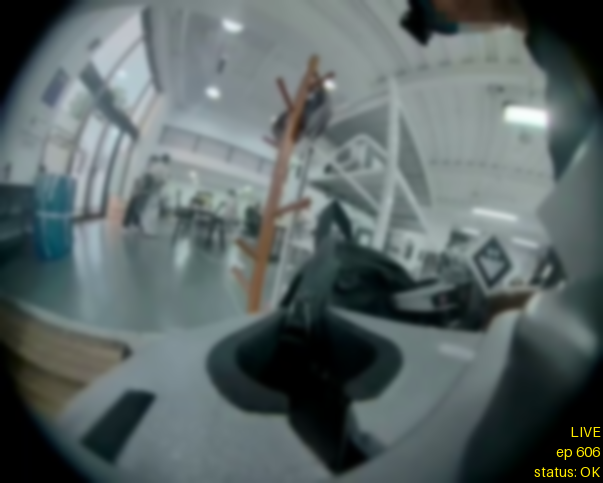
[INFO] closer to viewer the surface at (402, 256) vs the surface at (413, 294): the surface at (413, 294)
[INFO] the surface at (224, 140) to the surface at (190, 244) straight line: 4.593 m
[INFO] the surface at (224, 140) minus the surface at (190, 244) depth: 2.081 m
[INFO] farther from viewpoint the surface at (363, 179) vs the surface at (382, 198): the surface at (363, 179)
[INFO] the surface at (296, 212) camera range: 0.927 m
